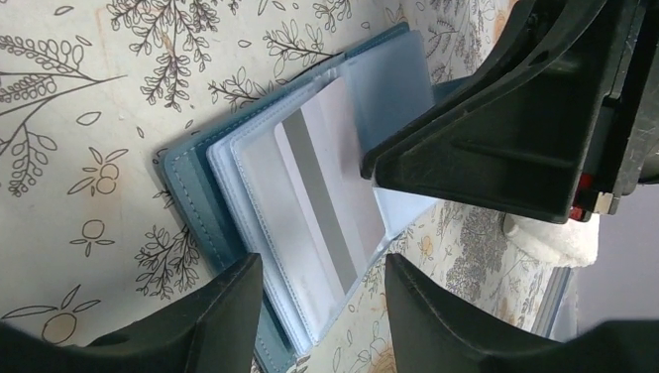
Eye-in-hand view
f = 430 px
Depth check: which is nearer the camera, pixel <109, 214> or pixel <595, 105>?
Pixel <109, 214>.
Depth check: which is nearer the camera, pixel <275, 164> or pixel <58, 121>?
Pixel <58, 121>.
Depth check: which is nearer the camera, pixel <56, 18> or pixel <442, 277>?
Pixel <56, 18>.
